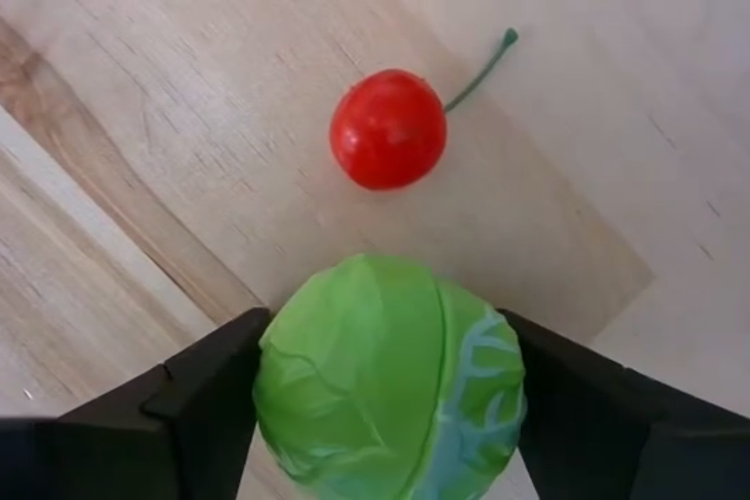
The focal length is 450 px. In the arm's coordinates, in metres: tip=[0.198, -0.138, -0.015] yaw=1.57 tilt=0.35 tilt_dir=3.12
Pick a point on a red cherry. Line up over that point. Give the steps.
Red cherry: pixel (386, 131)
Going straight down, the gripper lands at: (388, 333)
Gap right in the image ≈ -0.002 m
Gap up in the image ≈ 0.044 m
Image right, in the arm's axes = (cos(yaw), sin(yaw)) = (cos(1.57), sin(1.57)) = (0.001, 1.000)
Image up, in the arm's axes = (-sin(yaw), cos(yaw)) = (-1.000, 0.001)
Move = gap right × image right + gap up × image up = -0.002 × (0.001, 1.000) + 0.044 × (-1.000, 0.001) = (-0.044, -0.002) m
New position = tip + move = (0.198, -0.138) + (-0.044, -0.002) = (0.154, -0.140) m
Length of the move = √((-0.044)² + (-0.002)²) = 0.044 m
Lined up to begin with (within 0.02 m)? 0.044 ≥ 0.02, so no
